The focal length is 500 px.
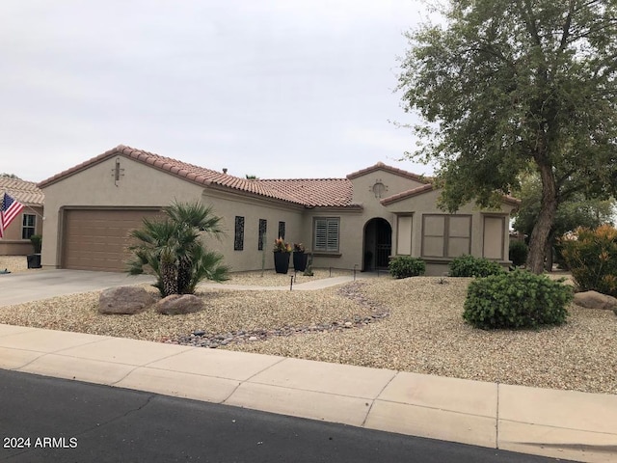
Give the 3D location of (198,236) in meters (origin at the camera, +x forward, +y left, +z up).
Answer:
(11.38, 2.50, -0.12)

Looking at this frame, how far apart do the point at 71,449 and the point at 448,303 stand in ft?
27.6

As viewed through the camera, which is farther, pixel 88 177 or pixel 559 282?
pixel 88 177

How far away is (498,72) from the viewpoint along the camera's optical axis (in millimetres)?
11125

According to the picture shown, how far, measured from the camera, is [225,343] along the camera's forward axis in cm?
799

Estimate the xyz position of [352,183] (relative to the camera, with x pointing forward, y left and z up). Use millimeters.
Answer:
(23000, -2008, 2185)

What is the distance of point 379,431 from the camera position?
4.71 metres

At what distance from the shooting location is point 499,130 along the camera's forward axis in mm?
10227

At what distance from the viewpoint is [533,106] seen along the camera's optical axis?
10.7 m

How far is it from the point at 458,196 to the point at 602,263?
3.59 meters

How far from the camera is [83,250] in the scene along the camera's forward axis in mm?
18766

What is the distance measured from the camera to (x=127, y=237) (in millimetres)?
17656

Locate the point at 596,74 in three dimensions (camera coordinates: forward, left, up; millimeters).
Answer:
(10773, -6171, 3359)

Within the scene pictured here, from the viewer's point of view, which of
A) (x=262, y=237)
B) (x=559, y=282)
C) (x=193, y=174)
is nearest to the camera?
(x=559, y=282)

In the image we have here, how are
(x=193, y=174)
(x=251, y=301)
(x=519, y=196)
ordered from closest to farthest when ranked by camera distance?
(x=251, y=301), (x=193, y=174), (x=519, y=196)

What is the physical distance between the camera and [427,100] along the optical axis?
38.8ft

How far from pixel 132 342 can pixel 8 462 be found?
3.95 metres

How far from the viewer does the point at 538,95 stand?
1027 centimetres

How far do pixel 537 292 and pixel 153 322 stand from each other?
6717mm

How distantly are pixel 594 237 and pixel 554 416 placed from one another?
7.70 meters

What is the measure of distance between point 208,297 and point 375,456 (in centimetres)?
777

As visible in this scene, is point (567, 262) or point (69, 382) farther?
point (567, 262)

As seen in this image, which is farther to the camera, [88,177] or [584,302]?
[88,177]
